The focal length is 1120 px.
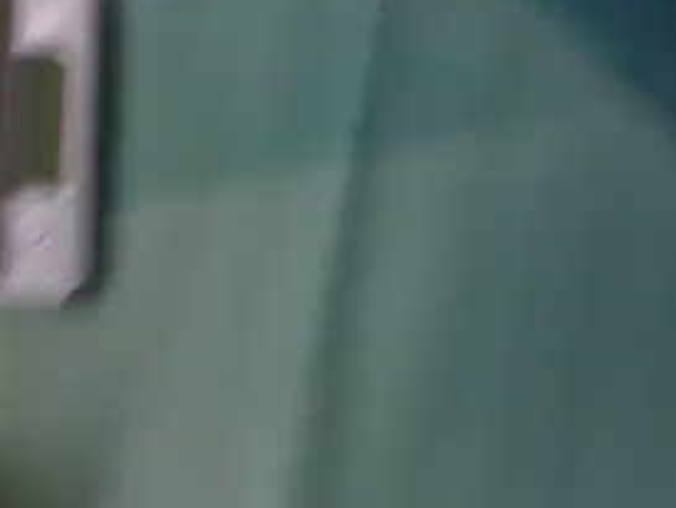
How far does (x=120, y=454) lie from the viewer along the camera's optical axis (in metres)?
0.318

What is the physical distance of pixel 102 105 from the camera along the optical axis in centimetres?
32.3

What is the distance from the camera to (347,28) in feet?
1.082

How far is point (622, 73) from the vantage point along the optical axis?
0.335m

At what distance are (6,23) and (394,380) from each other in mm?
150

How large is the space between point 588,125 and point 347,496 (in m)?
0.129

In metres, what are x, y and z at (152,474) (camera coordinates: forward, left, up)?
(0.318, 0.053, -0.063)

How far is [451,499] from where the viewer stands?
32.4 cm

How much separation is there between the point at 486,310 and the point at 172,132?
105 mm

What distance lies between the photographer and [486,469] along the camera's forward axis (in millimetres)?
325

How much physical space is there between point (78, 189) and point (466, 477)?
0.453 ft

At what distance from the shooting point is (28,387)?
31.7cm

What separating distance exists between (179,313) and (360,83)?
0.086 metres

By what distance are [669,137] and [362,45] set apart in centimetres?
9.4

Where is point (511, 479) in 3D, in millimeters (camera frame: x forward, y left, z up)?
(325, -50, -65)

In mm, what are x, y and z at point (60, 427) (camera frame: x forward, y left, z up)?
(317, 80, -50)

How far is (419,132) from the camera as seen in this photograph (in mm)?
329

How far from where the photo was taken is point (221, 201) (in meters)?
0.324
